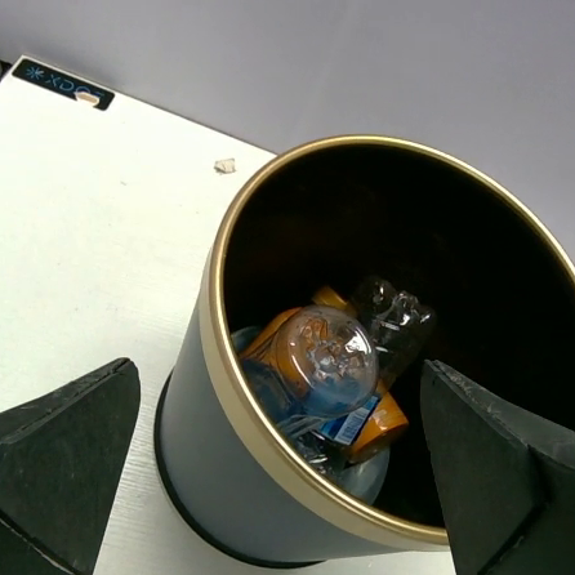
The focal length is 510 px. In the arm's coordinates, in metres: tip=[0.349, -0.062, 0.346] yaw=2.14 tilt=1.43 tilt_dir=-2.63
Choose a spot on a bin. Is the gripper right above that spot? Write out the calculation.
Bin: at (344, 209)
Going straight down, the gripper lands at: (153, 524)
Gap right in the picture ≈ 0.075 m
Gap up in the picture ≈ 0.168 m
Picture right, in the arm's axes = (cos(yaw), sin(yaw)) = (cos(2.14), sin(2.14)) = (-0.539, 0.842)
Picture up, in the arm's axes = (-sin(yaw), cos(yaw)) = (-0.842, -0.539)
Move = gap right × picture right + gap up × picture up = 0.075 × (-0.539, 0.842) + 0.168 × (-0.842, -0.539) = (-0.182, -0.027) m
New position = tip + move = (0.349, -0.062) + (-0.182, -0.027) = (0.167, -0.089) m
Length of the move = √((-0.182)² + (-0.027)²) = 0.184 m
Lined up (within 0.02 m)? 0.184 ≥ 0.02, so no
